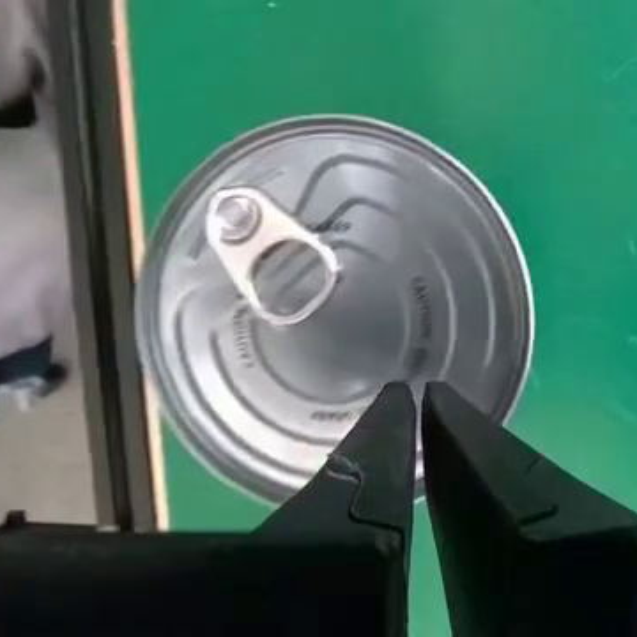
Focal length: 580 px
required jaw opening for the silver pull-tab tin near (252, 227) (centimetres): 2
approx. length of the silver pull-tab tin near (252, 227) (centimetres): 3
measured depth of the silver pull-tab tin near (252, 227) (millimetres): 131
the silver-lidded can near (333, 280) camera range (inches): 5
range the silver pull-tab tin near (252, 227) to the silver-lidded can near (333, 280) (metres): 0.02
